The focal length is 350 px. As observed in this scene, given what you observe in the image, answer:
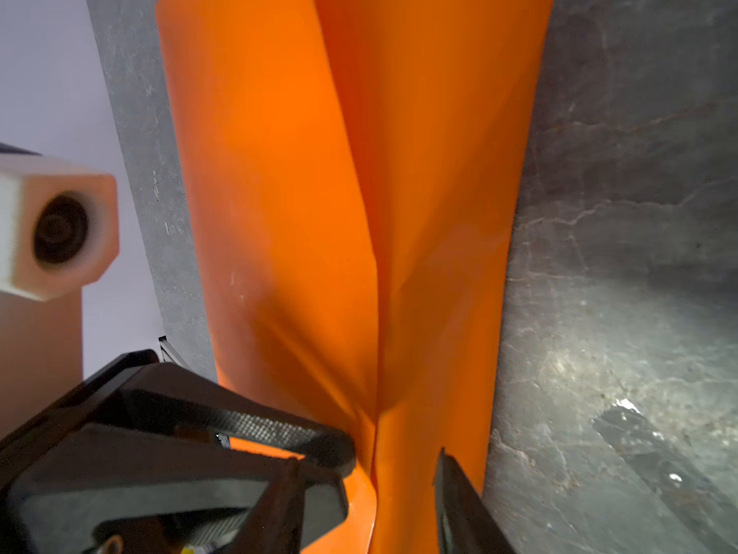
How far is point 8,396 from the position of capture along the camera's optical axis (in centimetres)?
9.9

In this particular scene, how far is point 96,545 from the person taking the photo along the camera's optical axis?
91 mm

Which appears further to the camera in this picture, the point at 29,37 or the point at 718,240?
the point at 29,37

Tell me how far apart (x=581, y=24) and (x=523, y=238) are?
66mm

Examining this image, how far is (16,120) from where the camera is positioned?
1.652 ft

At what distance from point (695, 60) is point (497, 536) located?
0.394ft

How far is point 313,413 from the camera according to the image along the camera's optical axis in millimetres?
131

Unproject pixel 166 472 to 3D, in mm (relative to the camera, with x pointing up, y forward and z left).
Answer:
(-48, 91, 53)

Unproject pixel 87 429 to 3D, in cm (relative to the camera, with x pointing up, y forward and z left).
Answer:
(-4.0, 9.8, 7.9)

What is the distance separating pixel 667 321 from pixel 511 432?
79 mm

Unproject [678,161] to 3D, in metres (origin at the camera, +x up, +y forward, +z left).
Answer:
(0.031, 0.099, -0.088)

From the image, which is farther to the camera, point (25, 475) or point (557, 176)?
point (557, 176)

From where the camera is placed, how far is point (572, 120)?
11.5 cm

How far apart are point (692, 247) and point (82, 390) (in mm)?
202

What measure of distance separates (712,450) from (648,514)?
0.117 ft

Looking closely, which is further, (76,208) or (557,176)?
(557,176)

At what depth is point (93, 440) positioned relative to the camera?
96 mm

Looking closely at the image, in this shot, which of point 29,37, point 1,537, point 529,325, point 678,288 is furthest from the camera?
point 29,37

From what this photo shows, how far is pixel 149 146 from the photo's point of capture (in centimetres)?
45.1

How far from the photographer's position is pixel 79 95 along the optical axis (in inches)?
21.03

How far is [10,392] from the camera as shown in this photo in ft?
0.33

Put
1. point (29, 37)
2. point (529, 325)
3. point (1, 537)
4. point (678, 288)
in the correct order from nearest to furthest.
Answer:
point (1, 537) < point (678, 288) < point (529, 325) < point (29, 37)

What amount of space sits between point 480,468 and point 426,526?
0.04 metres
